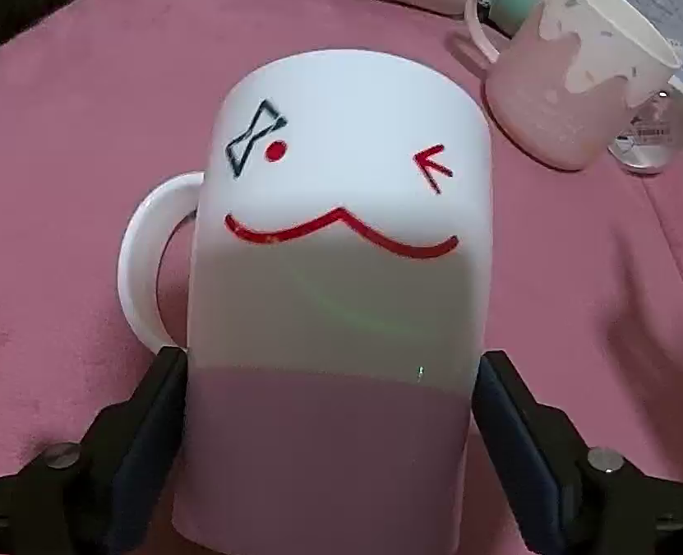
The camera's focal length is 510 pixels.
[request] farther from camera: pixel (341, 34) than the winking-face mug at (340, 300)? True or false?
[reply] True
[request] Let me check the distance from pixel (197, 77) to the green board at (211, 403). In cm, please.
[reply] I can't answer that: there isn't a green board in the photo.
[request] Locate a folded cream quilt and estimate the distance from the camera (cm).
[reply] I can't tell, because I don't see any folded cream quilt.
